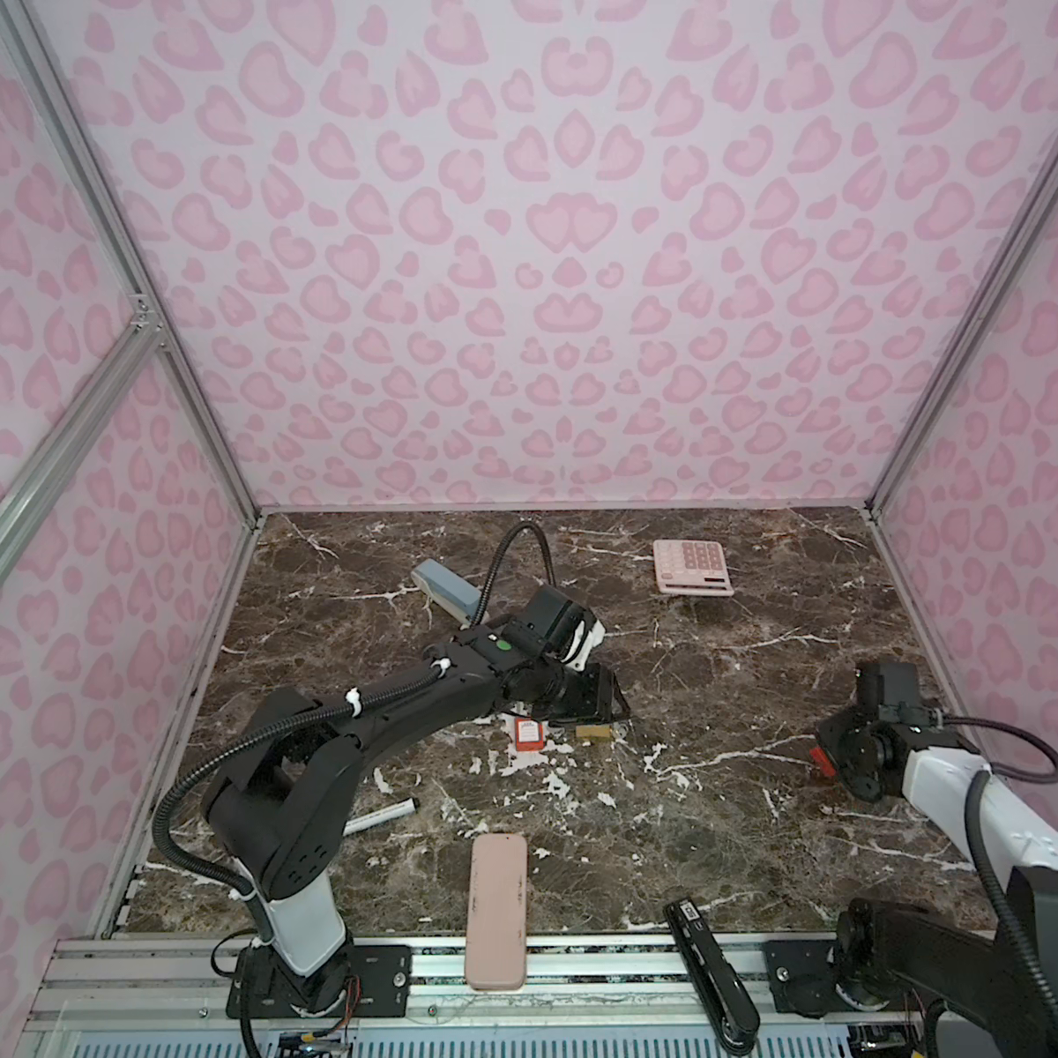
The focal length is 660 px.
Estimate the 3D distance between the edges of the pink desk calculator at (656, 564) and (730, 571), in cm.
12.6
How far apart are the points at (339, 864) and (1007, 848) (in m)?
0.709
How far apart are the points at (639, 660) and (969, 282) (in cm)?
72.3
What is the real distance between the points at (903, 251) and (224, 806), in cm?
105.0
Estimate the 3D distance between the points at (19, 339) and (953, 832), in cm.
105.3
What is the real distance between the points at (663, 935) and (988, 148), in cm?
104.0
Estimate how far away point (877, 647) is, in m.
1.034
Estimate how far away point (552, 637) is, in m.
0.712
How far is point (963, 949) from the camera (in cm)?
52.6
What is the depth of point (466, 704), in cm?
60.5
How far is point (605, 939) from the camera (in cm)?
78.4
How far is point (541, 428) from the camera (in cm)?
113.9
